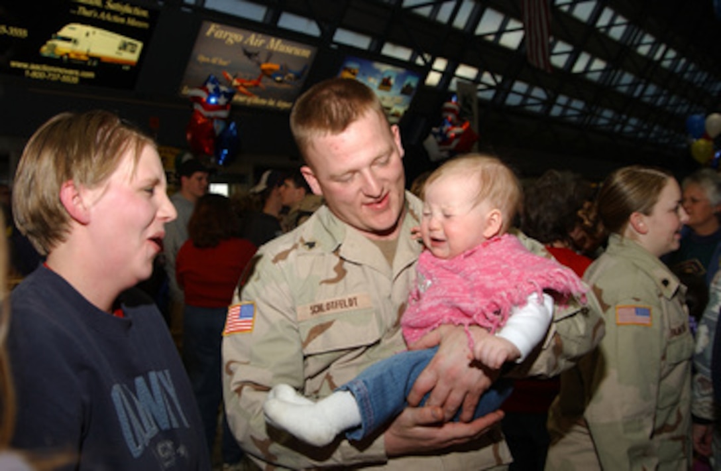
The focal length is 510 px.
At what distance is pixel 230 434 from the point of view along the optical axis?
350cm

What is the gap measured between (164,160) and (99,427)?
698 centimetres

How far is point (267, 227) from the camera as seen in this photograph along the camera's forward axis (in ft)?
14.1

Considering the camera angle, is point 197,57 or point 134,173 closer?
point 134,173

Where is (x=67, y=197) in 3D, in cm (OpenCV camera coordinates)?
(-67, -9, 115)

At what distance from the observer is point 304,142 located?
161 cm

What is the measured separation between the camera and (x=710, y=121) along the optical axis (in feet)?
29.3

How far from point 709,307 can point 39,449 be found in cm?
227

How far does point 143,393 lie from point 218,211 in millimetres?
2509

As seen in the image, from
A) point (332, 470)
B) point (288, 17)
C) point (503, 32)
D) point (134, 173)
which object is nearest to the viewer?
point (134, 173)

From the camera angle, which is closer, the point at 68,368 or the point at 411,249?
the point at 68,368

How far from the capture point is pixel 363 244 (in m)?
1.62

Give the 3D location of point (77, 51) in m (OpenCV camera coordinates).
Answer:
(-3.68, -2.39, 6.60)

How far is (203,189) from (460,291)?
3.63 metres

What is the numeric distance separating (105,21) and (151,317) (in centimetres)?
638

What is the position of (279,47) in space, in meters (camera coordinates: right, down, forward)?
(-1.33, -3.11, 8.40)

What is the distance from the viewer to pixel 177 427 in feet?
4.25

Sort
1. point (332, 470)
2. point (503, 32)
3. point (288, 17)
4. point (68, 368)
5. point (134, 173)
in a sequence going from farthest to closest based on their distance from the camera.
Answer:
point (503, 32)
point (288, 17)
point (332, 470)
point (134, 173)
point (68, 368)

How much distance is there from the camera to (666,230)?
86.7 inches

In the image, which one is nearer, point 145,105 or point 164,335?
point 164,335

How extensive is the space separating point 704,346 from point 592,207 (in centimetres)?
84

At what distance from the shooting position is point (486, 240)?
1.63 metres

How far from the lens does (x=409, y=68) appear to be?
10.3m
